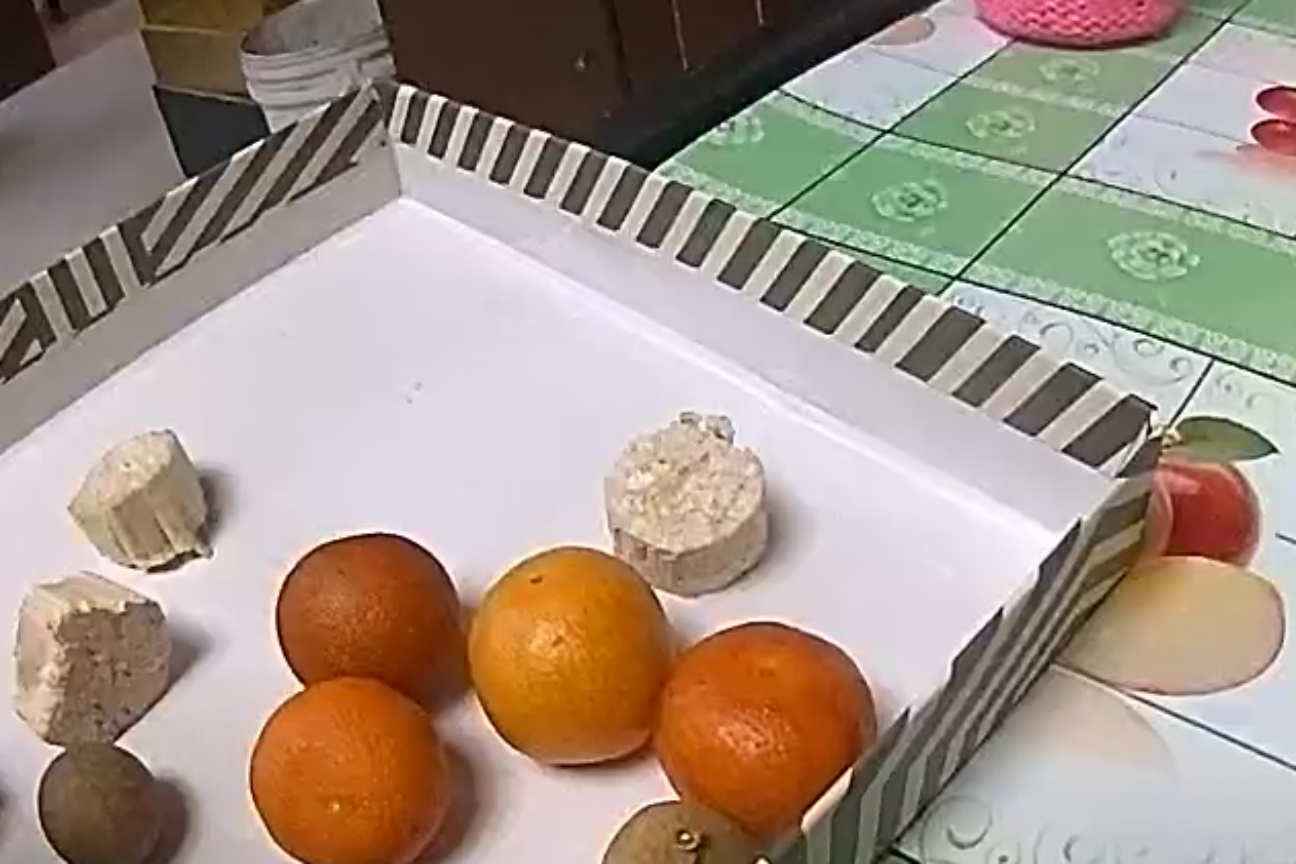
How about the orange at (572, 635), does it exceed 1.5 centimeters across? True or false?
True.
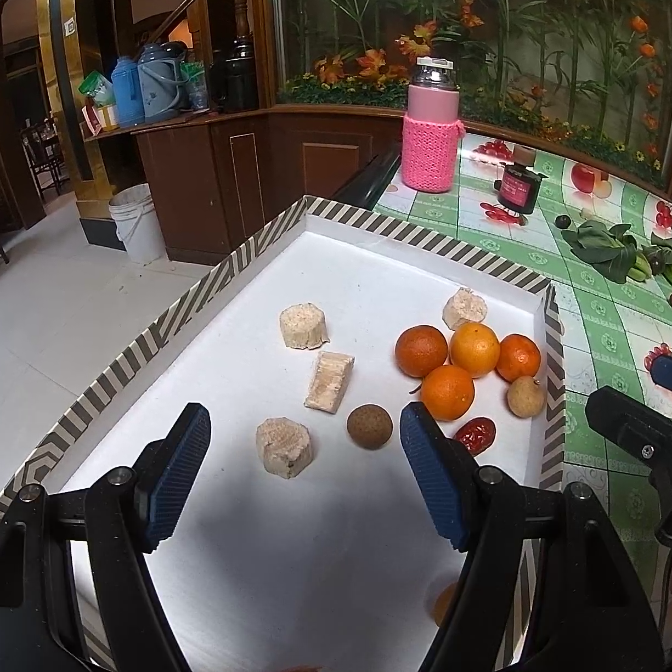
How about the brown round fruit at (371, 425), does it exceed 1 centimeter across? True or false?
True.
